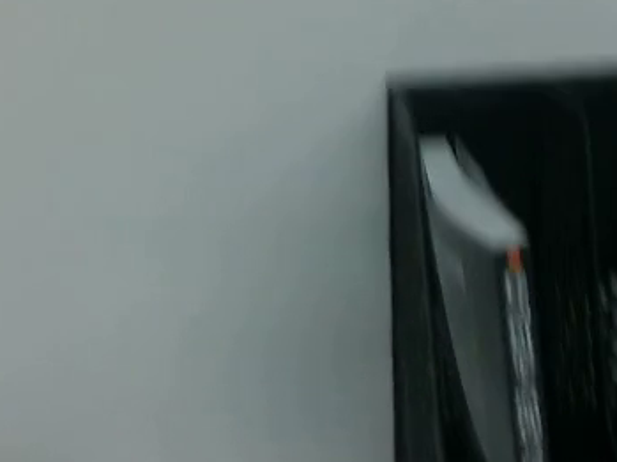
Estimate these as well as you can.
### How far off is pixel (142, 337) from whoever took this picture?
Roughly 62.7 centimetres

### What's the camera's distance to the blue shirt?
I can't answer that: there isn't a blue shirt in the photo.

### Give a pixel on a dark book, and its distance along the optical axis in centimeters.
(472, 308), 43.8 centimetres

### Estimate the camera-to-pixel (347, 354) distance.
Roughly 64.5 centimetres

